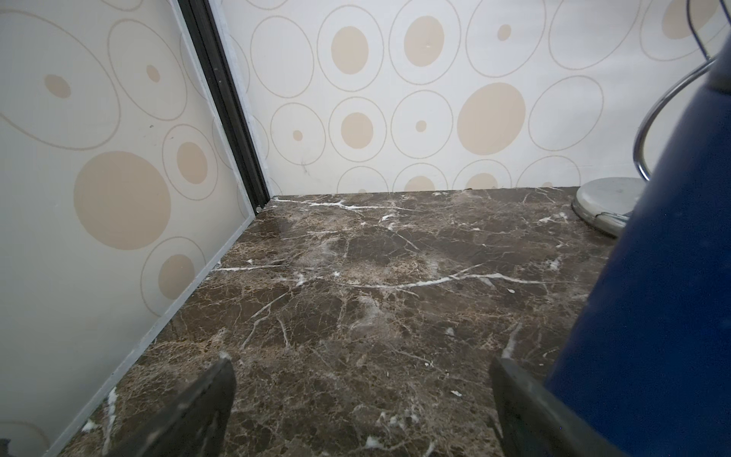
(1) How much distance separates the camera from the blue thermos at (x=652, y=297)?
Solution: 3.4 inches.
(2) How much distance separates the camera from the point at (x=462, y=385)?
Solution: 7.7 inches.
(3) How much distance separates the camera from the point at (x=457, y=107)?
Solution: 16.3 inches.
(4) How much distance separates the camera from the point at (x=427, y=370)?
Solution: 8.1 inches.
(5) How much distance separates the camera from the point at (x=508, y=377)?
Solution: 3.2 inches.
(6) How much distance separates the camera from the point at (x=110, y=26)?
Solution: 10.9 inches.
